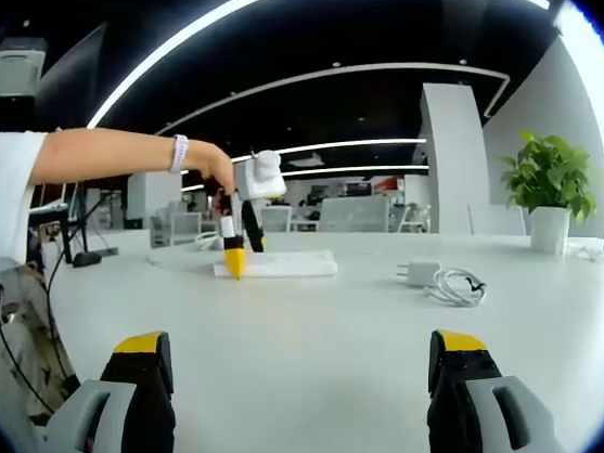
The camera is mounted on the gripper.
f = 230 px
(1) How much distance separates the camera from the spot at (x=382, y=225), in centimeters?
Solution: 126.1 cm.
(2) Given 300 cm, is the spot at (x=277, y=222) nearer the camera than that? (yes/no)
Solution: Yes.
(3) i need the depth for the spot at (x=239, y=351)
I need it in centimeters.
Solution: 15.3 cm.
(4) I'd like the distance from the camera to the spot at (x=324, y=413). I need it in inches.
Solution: 3.5 in.
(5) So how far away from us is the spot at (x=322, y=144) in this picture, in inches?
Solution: 177.8 in.
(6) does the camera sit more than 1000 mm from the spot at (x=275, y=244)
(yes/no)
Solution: No.
